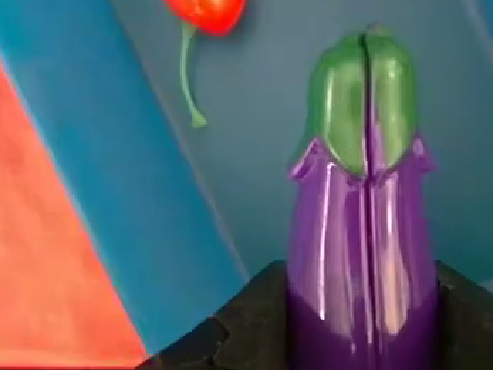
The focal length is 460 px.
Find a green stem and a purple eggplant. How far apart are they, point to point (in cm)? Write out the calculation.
Green stem: at (188, 67), depth ~ 15.2 cm
Purple eggplant: at (365, 265), depth ~ 8.3 cm
Difference across the image ~ 7.5 cm
Depth difference = 15.2 - 8.3 = 6.9 cm
Total distance = sqrt(difference across the image**2 + depth difference**2) = sqrt(7.5**2 + 6.9**2) = 10.2 cm
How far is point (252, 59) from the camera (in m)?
0.151
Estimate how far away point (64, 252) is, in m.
0.160
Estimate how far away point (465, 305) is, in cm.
8.0
